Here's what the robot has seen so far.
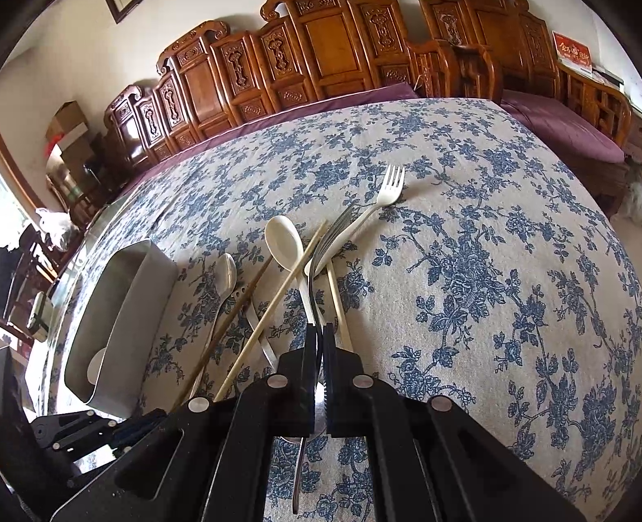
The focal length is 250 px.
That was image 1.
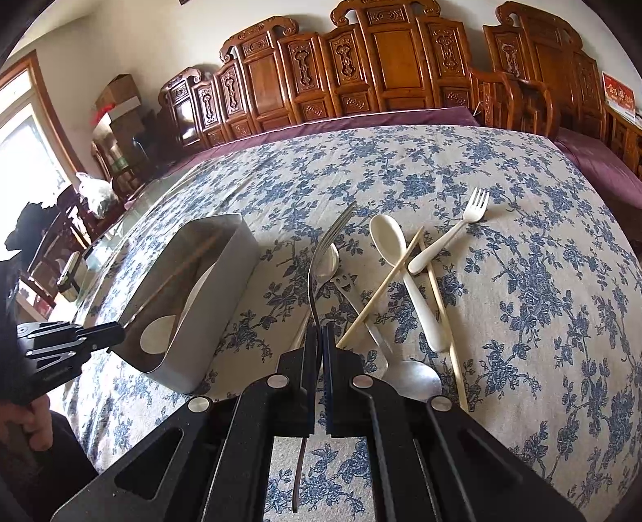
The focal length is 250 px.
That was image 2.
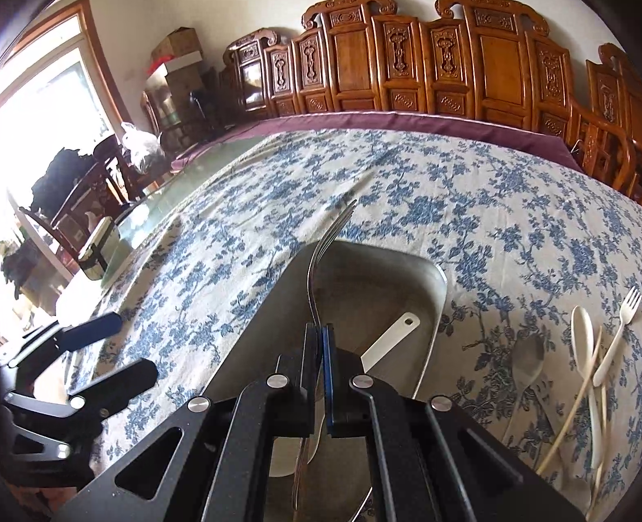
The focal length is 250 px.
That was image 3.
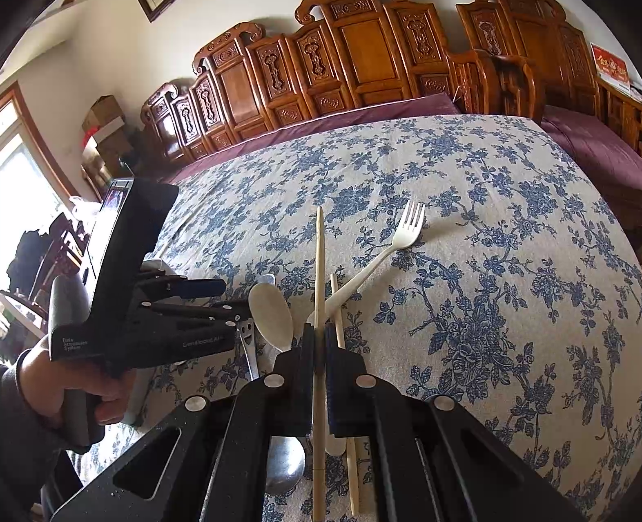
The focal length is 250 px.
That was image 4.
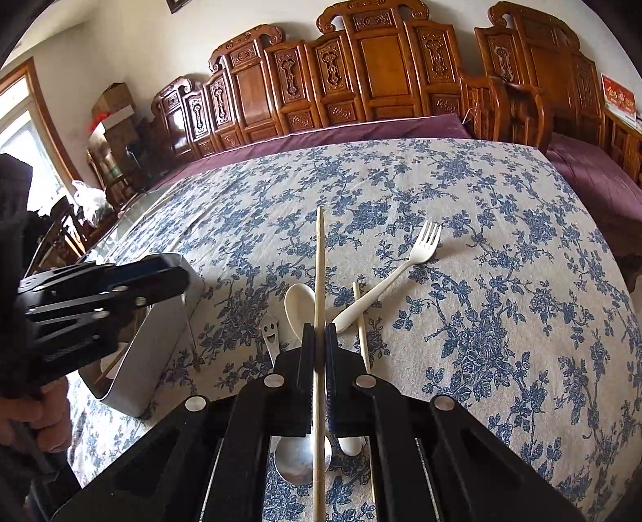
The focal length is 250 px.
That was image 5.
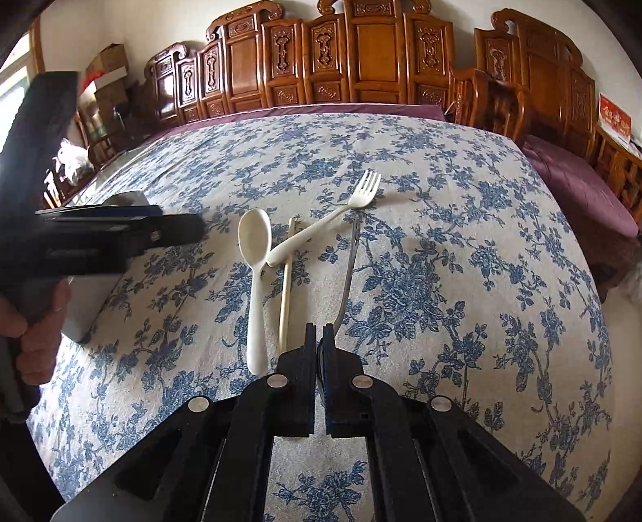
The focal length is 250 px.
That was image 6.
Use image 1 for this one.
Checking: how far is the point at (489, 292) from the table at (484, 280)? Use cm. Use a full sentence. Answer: distance from the point at (489, 292) to the table at (484, 280) is roughly 1.1 centimeters
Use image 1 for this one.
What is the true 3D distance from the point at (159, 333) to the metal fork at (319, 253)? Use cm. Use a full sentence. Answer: Between the point at (159, 333) and the metal fork at (319, 253), the distance is 19.6 centimeters.
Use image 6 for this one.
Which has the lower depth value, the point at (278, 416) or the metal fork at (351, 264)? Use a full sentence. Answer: Comparing how far the point at (278, 416) and the metal fork at (351, 264) are from the camera, the nearer is the point at (278, 416).
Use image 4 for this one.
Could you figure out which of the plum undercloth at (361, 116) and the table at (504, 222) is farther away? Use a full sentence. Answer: In terms of distance to the camera, between the plum undercloth at (361, 116) and the table at (504, 222) the larger belongs to the plum undercloth.
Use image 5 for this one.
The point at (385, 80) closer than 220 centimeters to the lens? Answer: yep
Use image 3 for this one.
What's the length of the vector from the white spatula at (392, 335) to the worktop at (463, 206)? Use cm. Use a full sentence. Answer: The distance from the white spatula at (392, 335) to the worktop at (463, 206) is 20.7 centimeters.
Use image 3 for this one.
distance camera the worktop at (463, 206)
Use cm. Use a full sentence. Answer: The range from the camera to the worktop at (463, 206) is 28.4 centimeters.
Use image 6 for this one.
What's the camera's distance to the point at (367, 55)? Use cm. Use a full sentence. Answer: Along the camera's viewing axis, the point at (367, 55) is 84.6 centimeters out.
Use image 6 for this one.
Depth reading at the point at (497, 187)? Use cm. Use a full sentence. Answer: Measured from the camera, the point at (497, 187) is 26.7 centimeters away.
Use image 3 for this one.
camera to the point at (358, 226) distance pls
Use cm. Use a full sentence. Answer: The point at (358, 226) appears at a camera distance of 30.0 centimeters.
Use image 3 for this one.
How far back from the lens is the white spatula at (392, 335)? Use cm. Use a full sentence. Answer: The white spatula at (392, 335) is at a depth of 18.6 centimeters.
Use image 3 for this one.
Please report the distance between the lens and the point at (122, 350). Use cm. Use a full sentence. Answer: The point at (122, 350) appears at a camera distance of 24.9 centimeters.
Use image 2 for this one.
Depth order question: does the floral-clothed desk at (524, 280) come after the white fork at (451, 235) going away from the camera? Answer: nope
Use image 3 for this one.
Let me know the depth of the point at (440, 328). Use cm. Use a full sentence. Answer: The distance between the lens and the point at (440, 328) is 19.1 centimeters.
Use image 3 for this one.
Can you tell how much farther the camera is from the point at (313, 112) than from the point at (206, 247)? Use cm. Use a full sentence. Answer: Behind the point at (206, 247), at a greater camera distance, sits the point at (313, 112), by 89.1 centimeters.
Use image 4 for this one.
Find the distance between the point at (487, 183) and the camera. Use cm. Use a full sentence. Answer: The camera is separated from the point at (487, 183) by 24.0 centimeters.
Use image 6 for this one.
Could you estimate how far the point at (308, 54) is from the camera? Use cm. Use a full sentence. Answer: Looking through the camera, the point at (308, 54) is about 91.9 centimeters away.
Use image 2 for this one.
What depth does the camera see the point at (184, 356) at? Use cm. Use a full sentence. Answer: From where the picture was taken, the point at (184, 356) is about 18.7 centimeters away.
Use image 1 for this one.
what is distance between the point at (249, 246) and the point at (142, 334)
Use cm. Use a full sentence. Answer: The segment joining the point at (249, 246) and the point at (142, 334) has a length of 15.6 centimeters.
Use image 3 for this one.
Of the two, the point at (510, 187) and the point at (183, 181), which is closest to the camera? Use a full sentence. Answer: Of the point at (183, 181) and the point at (510, 187), the one nearer the lens is the point at (510, 187).
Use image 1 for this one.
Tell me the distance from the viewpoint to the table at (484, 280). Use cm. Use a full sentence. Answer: From where the picture was taken, the table at (484, 280) is about 16.7 centimeters away.
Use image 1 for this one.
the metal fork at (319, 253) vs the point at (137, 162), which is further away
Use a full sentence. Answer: Of the metal fork at (319, 253) and the point at (137, 162), the one sitting further away is the point at (137, 162).
